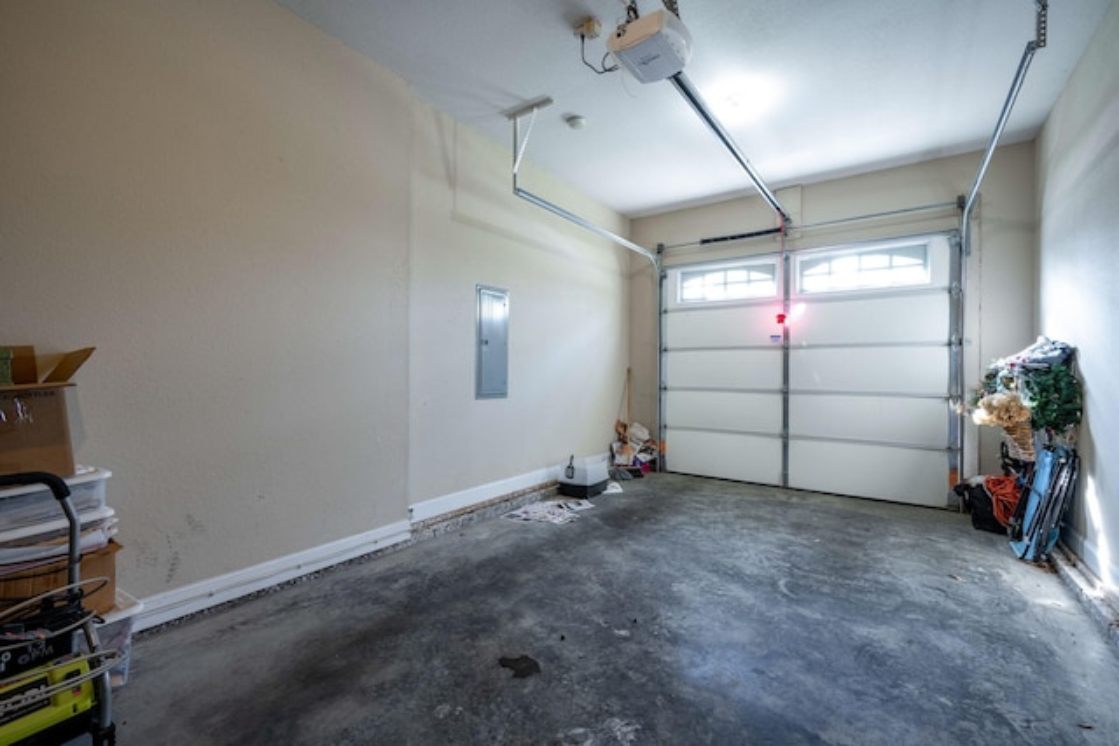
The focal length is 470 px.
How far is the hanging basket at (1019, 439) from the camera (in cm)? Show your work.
Edge pixels: (1025, 421), (1025, 462)
Real span ≈ 28.4 cm
Span in the image = 462 - 421 = 41 px
Depth = focal length * real span / span in the image = 470 * 28.4 / 41 = 325.6 cm
